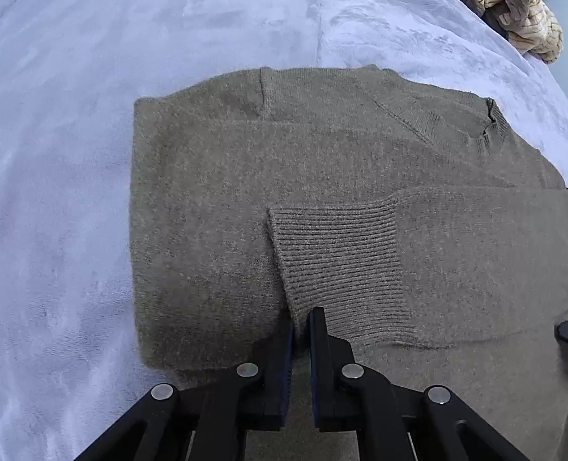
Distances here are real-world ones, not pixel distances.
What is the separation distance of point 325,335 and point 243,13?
267 mm

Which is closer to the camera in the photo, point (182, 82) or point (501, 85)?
point (182, 82)

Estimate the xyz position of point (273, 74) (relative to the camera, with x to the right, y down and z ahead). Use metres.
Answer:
(-0.009, -0.113, 0.176)

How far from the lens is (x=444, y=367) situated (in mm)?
139

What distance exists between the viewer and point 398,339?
13.8cm

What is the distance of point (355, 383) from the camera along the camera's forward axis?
6.6 centimetres

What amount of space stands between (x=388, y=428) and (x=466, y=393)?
5.92 inches

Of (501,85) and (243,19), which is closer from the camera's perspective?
(243,19)

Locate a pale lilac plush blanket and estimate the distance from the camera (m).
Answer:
(122, 74), 0.154 m

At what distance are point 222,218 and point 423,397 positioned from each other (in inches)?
4.62

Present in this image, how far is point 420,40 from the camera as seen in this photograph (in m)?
0.223

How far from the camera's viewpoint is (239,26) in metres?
0.189

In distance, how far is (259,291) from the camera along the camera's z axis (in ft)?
0.421

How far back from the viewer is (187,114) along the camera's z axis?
0.510 feet

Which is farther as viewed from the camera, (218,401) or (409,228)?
(409,228)

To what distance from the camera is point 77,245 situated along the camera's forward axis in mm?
120

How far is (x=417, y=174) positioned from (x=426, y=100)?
8.5 centimetres

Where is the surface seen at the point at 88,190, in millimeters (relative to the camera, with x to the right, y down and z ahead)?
(-114, -25, 130)
